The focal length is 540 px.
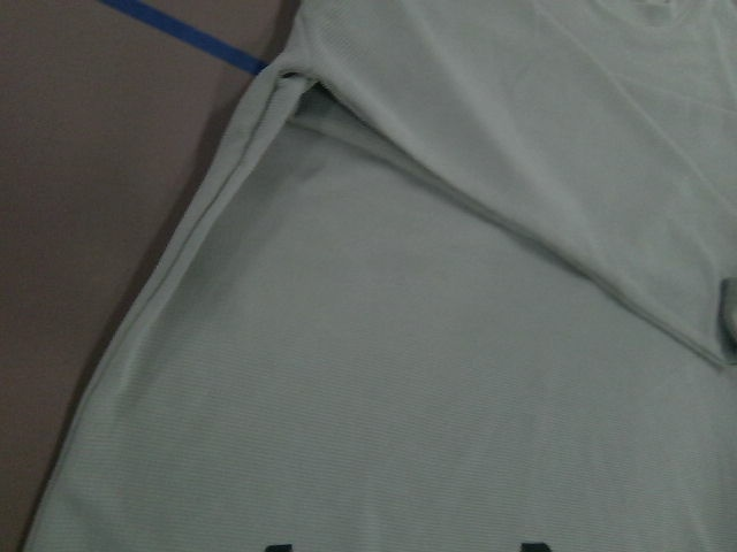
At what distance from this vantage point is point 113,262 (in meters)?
0.247

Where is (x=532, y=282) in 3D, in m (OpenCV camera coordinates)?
(0.106, 0.002, 0.348)

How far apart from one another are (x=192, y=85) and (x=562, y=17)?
0.896 feet

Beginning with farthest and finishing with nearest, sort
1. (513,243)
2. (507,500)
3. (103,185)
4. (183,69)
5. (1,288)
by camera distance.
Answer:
(513,243) > (507,500) > (183,69) > (103,185) > (1,288)

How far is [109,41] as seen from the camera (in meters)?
0.258

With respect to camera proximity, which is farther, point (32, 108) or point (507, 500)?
point (507, 500)

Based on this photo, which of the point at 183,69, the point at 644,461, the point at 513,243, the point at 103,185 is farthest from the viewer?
the point at 644,461

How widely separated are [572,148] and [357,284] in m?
0.192

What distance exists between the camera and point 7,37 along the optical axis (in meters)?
0.239

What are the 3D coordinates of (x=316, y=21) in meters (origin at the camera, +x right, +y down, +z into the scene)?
(-0.029, -0.140, 0.291)

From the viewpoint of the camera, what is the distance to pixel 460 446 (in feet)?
1.024

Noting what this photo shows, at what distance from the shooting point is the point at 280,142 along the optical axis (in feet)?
0.945

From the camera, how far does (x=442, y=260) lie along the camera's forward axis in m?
0.321

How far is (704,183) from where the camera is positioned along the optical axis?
1.407 feet

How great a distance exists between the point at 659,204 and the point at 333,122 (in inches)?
10.31

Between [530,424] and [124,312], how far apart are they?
243 mm

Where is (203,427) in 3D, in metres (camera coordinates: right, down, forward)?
(-0.079, 0.071, 0.255)

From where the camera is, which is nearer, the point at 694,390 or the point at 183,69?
the point at 183,69

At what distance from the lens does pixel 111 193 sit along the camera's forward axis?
250 mm

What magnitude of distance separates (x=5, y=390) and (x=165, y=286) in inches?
3.04

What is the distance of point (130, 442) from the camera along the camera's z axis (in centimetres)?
24.1

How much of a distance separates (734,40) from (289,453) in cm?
52.2

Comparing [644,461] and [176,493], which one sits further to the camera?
[644,461]
